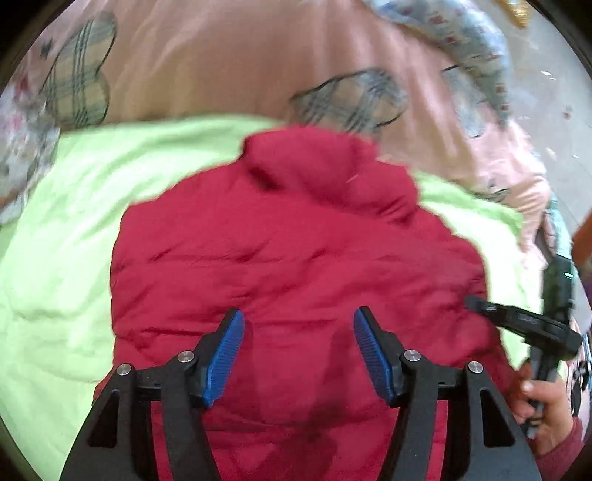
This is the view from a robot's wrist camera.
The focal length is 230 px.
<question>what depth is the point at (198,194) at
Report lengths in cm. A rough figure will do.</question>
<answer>about 18 centimeters</answer>
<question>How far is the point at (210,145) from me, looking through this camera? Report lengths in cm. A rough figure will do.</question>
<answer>about 26 centimeters</answer>
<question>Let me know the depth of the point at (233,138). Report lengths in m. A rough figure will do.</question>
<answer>about 0.27 meters</answer>
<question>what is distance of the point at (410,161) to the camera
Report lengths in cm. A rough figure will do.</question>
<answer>about 36 centimeters</answer>
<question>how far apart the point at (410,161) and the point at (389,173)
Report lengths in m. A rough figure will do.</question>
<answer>about 0.17 meters</answer>
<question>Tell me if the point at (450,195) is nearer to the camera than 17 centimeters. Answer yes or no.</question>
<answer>no</answer>
